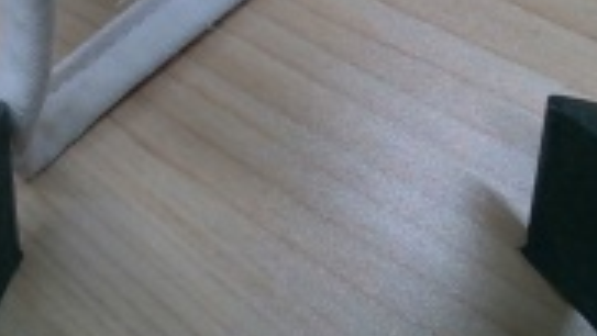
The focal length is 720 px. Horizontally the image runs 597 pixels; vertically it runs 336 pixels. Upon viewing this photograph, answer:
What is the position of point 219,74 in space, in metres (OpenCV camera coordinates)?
(-0.013, -0.016, 0.118)

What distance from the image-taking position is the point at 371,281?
10.8 cm

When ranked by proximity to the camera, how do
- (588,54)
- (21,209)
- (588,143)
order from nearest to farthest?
1. (588,143)
2. (21,209)
3. (588,54)

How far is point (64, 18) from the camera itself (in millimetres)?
119

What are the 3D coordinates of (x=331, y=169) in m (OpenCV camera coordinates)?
(0.005, 0.000, 0.114)

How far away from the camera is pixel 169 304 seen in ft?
0.338

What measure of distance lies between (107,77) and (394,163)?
0.157ft

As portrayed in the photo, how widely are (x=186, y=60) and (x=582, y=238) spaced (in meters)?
0.065

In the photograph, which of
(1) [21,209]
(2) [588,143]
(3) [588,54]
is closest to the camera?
(2) [588,143]

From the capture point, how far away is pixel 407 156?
0.117 metres

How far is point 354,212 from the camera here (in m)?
0.112

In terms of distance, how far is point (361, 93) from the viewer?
0.120 meters

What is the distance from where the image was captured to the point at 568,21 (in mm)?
131

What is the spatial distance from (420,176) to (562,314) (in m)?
0.028

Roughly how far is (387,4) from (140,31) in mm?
44

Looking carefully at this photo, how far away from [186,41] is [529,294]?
66 mm

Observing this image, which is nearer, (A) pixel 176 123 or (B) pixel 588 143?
(B) pixel 588 143

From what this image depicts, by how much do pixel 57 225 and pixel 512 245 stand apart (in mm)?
68

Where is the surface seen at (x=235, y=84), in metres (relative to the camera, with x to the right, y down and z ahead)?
(-0.011, -0.014, 0.118)

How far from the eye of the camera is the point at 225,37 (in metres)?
0.121

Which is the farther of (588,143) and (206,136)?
(206,136)

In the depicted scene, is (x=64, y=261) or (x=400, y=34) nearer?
(x=64, y=261)

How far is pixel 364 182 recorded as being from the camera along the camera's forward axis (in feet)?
0.374
